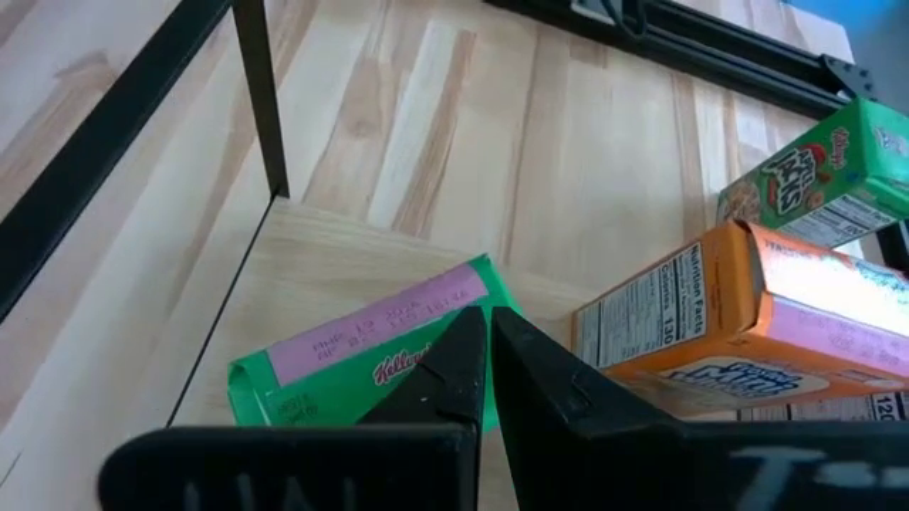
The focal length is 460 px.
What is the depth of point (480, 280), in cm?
13.2
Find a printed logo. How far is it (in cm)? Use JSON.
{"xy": [793, 172], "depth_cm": 31.9}
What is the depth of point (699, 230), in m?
0.374
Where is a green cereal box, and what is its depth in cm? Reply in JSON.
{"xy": [825, 192], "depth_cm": 28.5}
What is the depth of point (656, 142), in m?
0.404
